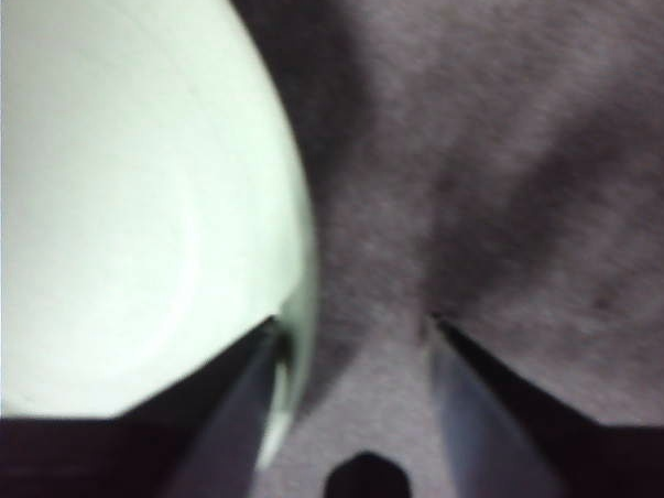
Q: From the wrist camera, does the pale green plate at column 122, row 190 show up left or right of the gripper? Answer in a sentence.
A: Relative to my fingers, the pale green plate at column 122, row 190 is on my left.
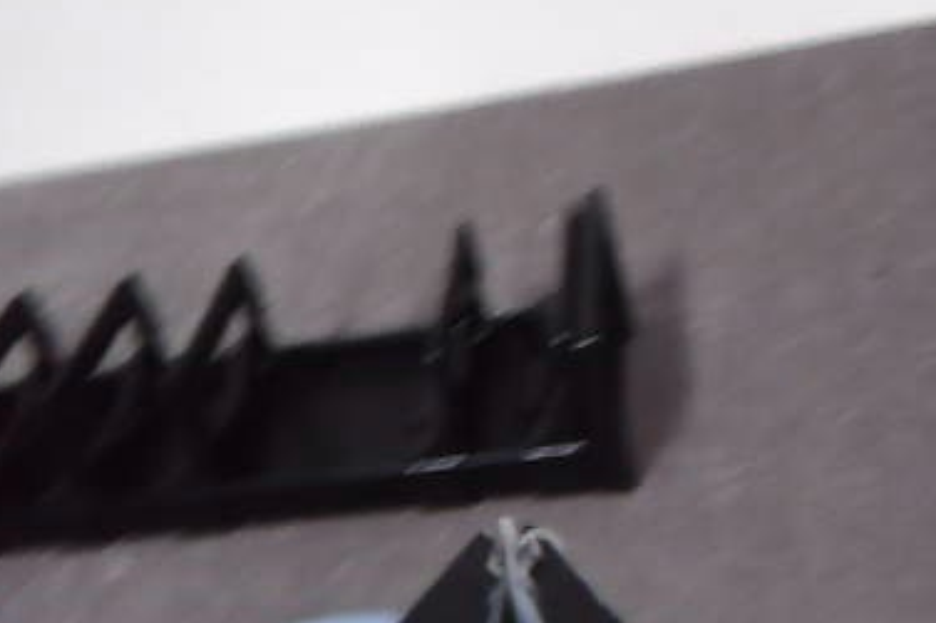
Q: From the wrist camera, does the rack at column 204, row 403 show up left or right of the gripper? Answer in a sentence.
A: Relative to my fingers, the rack at column 204, row 403 is on my left.
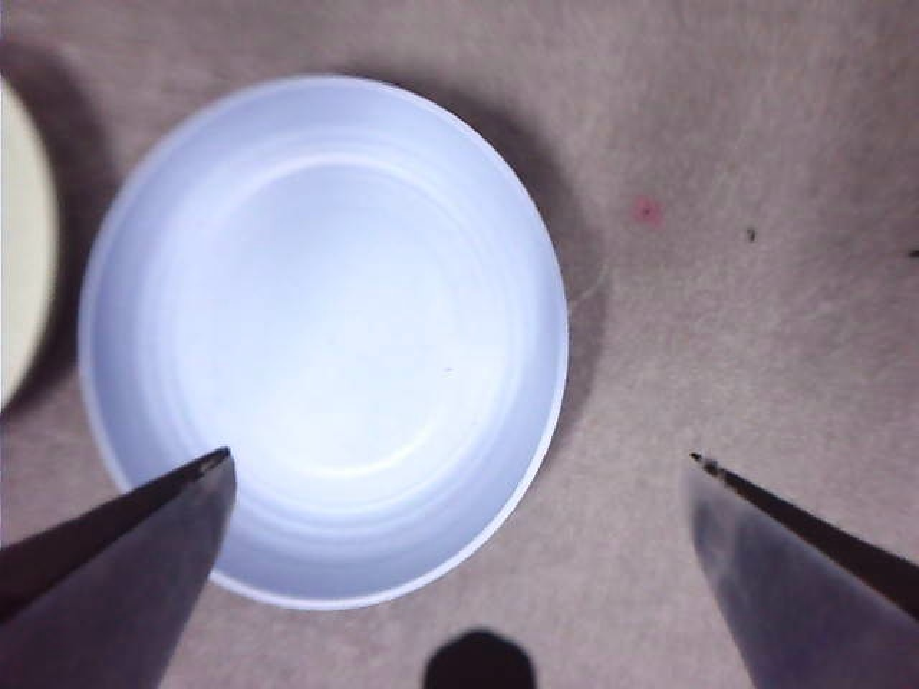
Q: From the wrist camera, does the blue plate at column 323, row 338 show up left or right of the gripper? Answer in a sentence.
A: Relative to my fingers, the blue plate at column 323, row 338 is on my left.
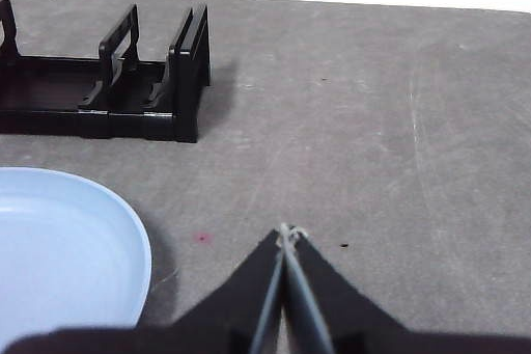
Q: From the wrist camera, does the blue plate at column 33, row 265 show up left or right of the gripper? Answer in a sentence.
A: Relative to my fingers, the blue plate at column 33, row 265 is on my left.
